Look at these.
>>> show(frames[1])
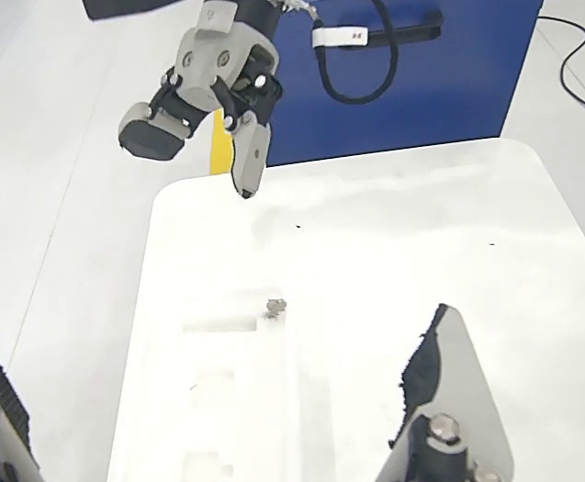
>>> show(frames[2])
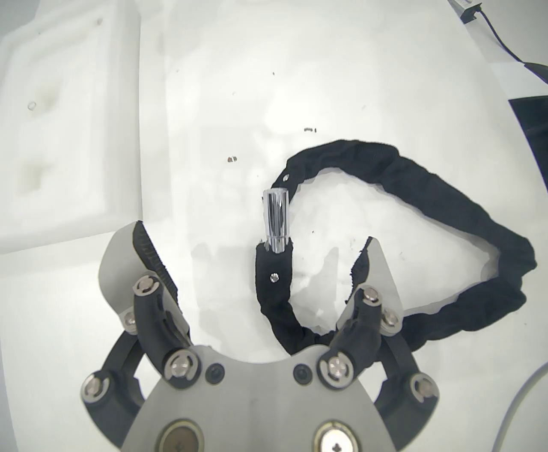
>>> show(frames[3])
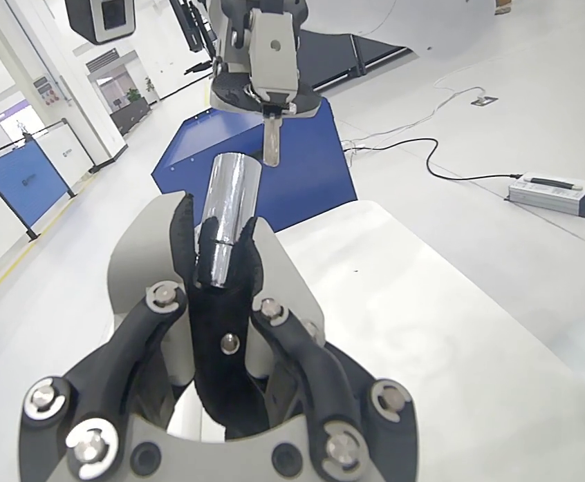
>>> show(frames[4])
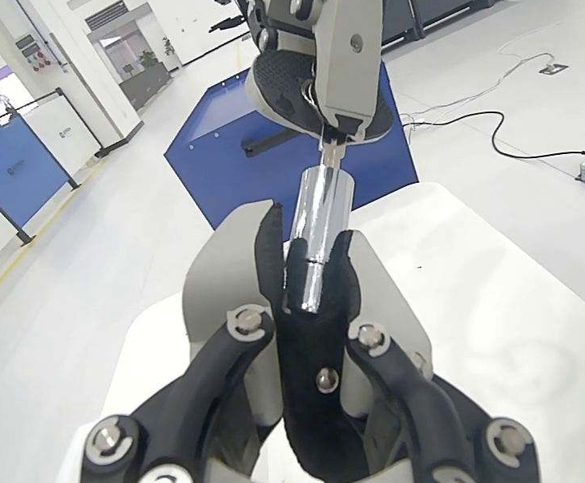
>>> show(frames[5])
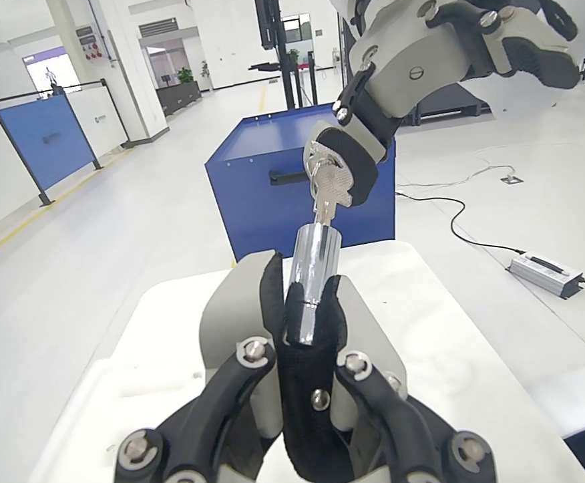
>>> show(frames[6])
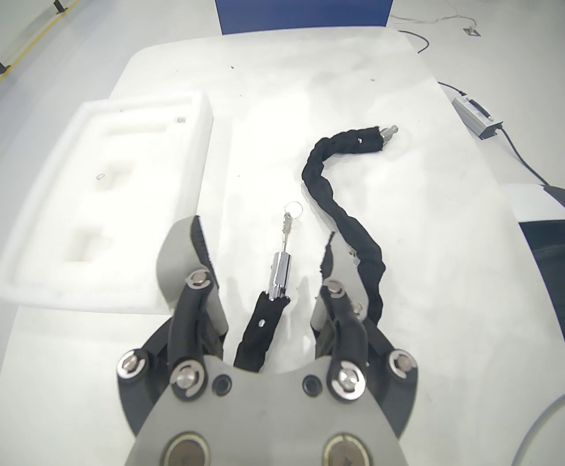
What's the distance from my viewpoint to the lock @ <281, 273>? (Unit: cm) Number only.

21.0

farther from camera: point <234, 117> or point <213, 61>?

point <213, 61>

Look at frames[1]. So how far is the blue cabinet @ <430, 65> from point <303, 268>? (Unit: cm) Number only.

36.6

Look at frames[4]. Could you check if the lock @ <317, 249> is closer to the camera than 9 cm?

No

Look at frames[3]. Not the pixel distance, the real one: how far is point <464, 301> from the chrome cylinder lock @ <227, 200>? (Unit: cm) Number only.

40.5

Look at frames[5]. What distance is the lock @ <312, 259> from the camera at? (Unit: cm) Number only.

13.2

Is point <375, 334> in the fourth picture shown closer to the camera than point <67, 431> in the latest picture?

Yes

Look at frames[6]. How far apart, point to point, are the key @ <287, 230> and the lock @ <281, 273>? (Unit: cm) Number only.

5.5

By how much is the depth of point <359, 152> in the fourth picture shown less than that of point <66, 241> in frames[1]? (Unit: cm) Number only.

82.4

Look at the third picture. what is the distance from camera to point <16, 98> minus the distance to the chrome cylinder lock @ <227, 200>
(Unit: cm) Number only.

459.7

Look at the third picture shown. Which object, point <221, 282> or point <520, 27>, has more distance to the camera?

point <520, 27>

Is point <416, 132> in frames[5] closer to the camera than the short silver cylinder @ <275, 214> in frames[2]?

No

